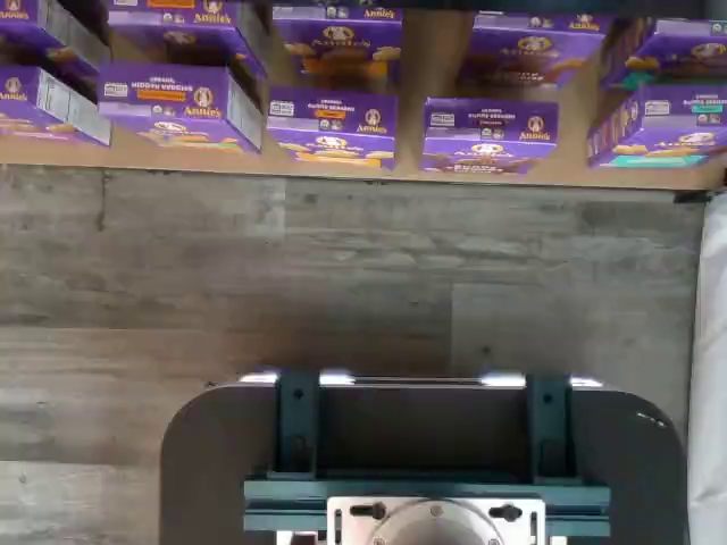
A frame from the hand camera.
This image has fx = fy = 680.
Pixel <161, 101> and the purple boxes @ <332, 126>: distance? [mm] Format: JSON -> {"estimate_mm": 186}
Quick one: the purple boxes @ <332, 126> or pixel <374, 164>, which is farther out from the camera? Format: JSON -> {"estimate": "pixel <374, 164>"}
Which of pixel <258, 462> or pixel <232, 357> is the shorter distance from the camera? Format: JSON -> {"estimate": "pixel <258, 462>"}
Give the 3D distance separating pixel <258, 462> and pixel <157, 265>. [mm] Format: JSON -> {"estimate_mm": 459}
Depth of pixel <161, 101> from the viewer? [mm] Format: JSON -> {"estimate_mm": 741}
